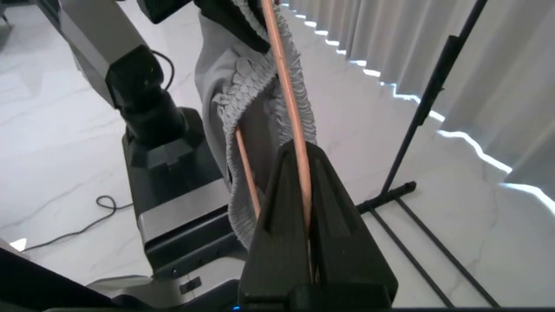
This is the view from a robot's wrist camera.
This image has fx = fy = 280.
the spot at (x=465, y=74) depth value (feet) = 4.4
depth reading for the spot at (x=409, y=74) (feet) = 5.4
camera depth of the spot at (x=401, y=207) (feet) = 4.0
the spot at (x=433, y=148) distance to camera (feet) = 4.8
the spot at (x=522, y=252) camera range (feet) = 3.5
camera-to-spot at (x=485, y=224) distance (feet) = 3.8
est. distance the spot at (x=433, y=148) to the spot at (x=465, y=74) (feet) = 1.3
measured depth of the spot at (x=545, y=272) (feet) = 3.3
